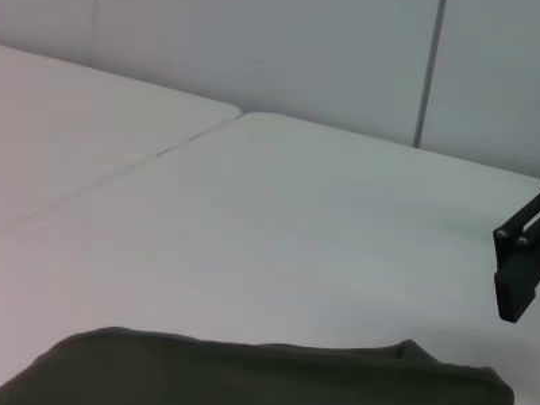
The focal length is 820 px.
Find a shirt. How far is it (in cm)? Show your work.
Pixel: (231, 386)
Edge pixels: (8, 380), (502, 380)
Apparent size = 502 − 8 = 494 px
True size ≈ 23.4 cm
Distance = focal length × true size ÷ apparent size = 820 × 23.4 ÷ 494 = 38.8 cm
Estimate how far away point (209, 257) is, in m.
0.518
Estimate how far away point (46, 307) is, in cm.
43.9
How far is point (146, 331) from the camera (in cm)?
42.6
